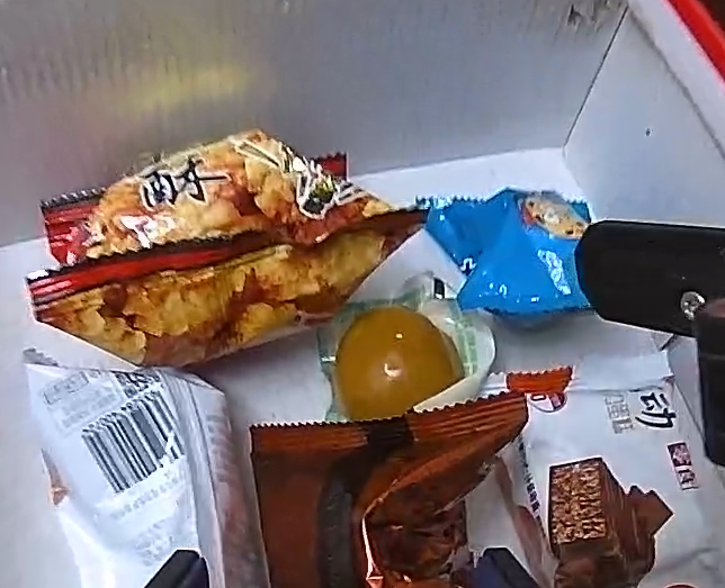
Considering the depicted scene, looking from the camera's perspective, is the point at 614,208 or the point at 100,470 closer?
the point at 100,470

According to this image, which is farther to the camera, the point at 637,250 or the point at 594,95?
the point at 594,95

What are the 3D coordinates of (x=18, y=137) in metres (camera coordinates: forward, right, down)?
(0.245, -0.107, -0.050)

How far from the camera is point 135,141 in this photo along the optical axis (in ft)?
0.872

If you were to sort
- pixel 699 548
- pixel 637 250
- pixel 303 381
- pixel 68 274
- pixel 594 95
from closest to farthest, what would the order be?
pixel 637 250 < pixel 68 274 < pixel 699 548 < pixel 303 381 < pixel 594 95

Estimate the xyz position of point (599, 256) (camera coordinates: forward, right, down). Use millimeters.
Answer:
(149, 43, -7)

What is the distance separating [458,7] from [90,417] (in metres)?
0.170

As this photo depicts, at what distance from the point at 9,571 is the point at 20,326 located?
0.275ft

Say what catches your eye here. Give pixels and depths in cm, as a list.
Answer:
- amber jelly cup [397, 362]: 24.8 cm
- blue cookie packet [510, 261]: 25.4 cm
- white cardboard box [150, 70]: 24.5 cm
- white barcode packet [139, 463]: 22.3 cm
- chocolate-bar packet [611, 497]: 23.3 cm
- copper foil packet [386, 553]: 18.8 cm

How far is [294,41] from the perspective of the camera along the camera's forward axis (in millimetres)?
255

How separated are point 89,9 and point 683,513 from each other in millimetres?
225

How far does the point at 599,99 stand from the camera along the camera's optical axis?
1.017ft

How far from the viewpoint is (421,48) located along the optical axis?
274mm

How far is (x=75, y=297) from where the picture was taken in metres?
0.206

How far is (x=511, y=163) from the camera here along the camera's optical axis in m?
0.334

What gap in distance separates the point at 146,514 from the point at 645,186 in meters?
0.202

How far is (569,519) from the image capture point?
0.751 feet

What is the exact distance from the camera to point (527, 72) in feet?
0.979
